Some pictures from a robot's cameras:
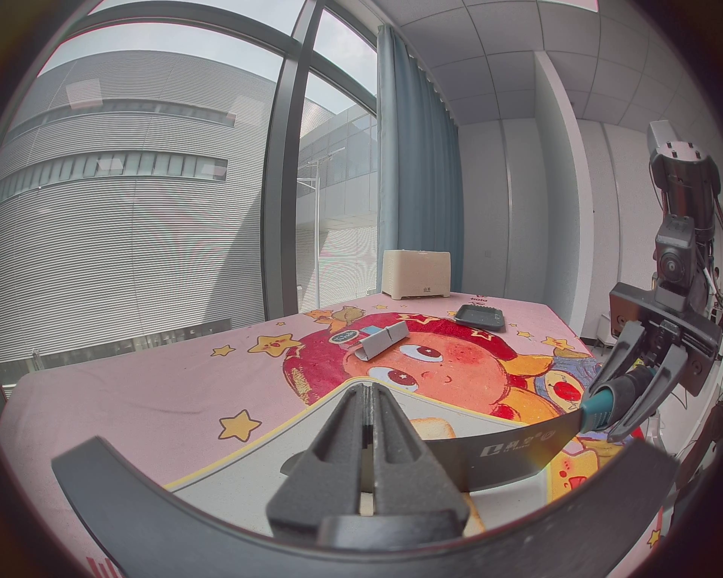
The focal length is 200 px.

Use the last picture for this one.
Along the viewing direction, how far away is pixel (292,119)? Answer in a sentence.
Relative to the camera, pixel (292,119) sits at a depth of 598 millimetres.
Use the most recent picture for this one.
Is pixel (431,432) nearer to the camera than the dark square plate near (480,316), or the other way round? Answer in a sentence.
Comparing how far the dark square plate near (480,316) and pixel (431,432) are from the camera, the nearer is pixel (431,432).
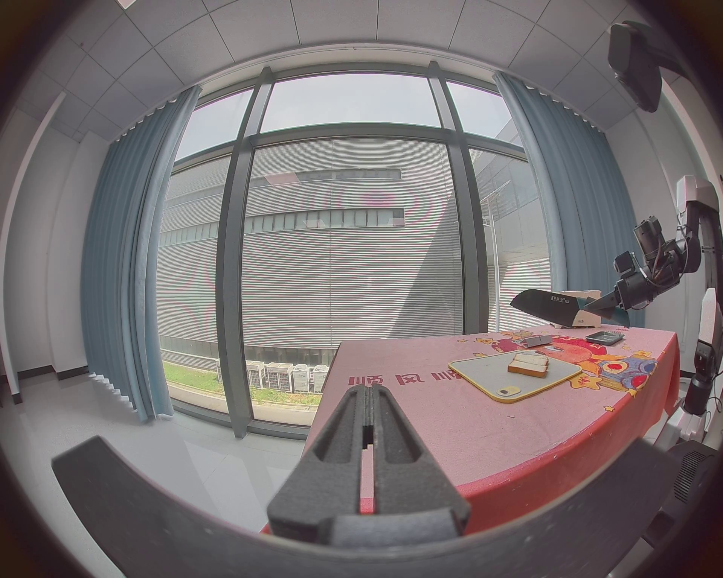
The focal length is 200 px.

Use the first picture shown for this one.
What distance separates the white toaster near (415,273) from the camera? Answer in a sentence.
From the lens, the white toaster near (415,273) is about 619 millimetres away.
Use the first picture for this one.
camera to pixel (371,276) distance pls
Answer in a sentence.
The camera sees pixel (371,276) at a depth of 1332 millimetres.
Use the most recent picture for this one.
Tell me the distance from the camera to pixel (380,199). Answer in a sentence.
The depth of pixel (380,199) is 1132 millimetres.
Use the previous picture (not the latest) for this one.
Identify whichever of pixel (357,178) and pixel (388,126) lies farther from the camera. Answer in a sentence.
Depth comparison of pixel (357,178) and pixel (388,126): the farther is pixel (357,178).
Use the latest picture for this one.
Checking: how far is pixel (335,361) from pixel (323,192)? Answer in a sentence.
The distance of pixel (335,361) from pixel (323,192) is about 1030 millimetres.
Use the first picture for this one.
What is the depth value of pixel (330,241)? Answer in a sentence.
Pixel (330,241) appears at a camera distance of 1062 millimetres.
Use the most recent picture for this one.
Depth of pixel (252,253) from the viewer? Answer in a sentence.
The scene depth at pixel (252,253) is 1132 millimetres.
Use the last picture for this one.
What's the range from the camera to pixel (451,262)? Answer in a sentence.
From the lens, pixel (451,262) is about 1135 millimetres away.
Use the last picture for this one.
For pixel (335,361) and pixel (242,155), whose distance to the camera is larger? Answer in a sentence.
Of pixel (335,361) and pixel (242,155), the camera is farther from pixel (242,155).
